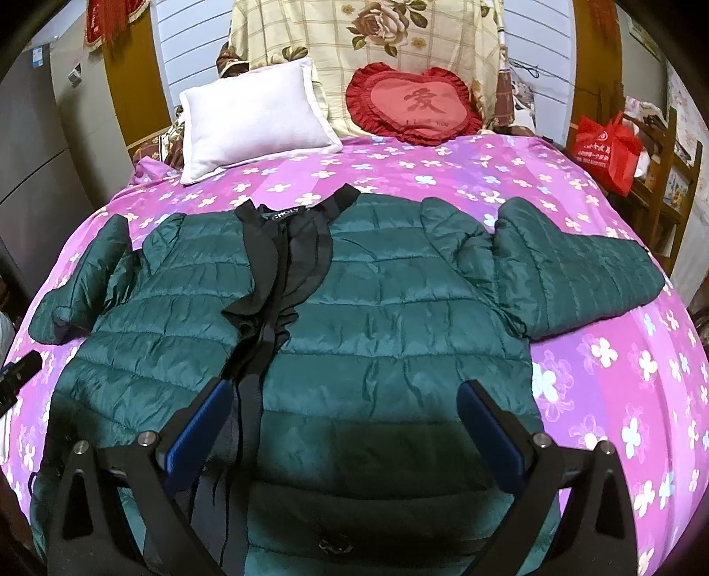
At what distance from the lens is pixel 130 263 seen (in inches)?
10.67

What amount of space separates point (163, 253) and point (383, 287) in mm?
288

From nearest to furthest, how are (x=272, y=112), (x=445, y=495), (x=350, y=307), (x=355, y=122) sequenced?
1. (x=445, y=495)
2. (x=350, y=307)
3. (x=272, y=112)
4. (x=355, y=122)

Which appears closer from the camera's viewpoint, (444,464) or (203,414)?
(203,414)

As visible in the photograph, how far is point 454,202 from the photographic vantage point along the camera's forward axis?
0.374 metres

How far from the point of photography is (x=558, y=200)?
39.3cm

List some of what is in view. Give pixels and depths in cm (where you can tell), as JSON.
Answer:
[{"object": "pink flowered bed", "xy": [621, 399]}, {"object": "white pillow", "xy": [253, 120], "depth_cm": 53.9}, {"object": "dark green quilted jacket", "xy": [399, 310], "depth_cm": 21.2}, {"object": "black zip placket", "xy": [284, 266], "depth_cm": 24.7}, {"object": "red heart cushion", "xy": [417, 107], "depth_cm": 65.4}, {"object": "red bag", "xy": [607, 146]}]

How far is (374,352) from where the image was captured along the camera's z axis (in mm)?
193

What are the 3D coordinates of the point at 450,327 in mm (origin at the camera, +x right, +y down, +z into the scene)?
(82, 19, 194)

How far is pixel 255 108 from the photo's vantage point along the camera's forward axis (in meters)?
0.538

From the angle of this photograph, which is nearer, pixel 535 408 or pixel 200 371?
pixel 535 408

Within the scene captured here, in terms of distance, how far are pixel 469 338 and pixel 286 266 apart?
17.0 centimetres

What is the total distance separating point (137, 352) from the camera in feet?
0.629

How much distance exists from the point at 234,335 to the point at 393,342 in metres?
0.128

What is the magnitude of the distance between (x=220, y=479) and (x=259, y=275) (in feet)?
0.580

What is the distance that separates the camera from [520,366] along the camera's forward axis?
0.167m

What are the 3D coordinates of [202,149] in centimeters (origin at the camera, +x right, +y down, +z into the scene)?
(-35.1, -38.4, 53.6)

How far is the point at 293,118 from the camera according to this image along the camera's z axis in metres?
0.565
